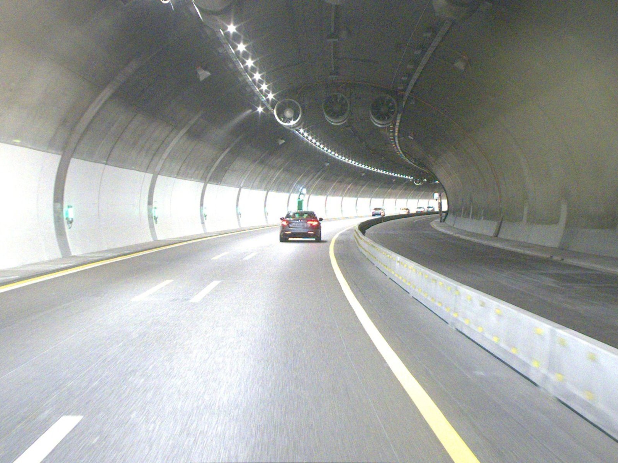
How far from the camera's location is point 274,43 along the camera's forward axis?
50523 millimetres

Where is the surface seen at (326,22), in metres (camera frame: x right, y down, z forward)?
(0.62, -7.49, 47.67)

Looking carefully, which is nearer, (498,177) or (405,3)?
(405,3)

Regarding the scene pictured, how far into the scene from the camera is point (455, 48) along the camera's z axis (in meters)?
48.9

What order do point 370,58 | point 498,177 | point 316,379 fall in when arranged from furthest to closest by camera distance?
point 498,177 → point 370,58 → point 316,379

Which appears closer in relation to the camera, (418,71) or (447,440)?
(447,440)

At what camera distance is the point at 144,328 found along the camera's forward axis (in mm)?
16199

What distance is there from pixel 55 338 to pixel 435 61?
132ft

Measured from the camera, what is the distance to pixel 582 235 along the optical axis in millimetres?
46778

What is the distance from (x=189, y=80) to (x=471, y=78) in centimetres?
1259

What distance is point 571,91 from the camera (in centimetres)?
4206

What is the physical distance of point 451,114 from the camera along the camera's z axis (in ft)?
239

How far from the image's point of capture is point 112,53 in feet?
115

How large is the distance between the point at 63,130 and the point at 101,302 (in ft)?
53.9

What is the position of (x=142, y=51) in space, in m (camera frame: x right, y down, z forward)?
(-4.71, -5.07, 37.36)

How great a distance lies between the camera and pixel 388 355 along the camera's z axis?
13.6 meters

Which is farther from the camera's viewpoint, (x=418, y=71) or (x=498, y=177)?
(x=498, y=177)

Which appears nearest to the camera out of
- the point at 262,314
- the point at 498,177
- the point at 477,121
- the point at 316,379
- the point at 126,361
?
the point at 316,379

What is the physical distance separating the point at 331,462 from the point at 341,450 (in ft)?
1.89

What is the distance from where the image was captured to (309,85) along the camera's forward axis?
70354mm

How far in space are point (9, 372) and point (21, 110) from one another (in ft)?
63.7

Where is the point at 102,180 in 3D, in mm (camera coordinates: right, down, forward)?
(-7015, -1726, 44760)

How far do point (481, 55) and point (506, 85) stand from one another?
10.1 feet
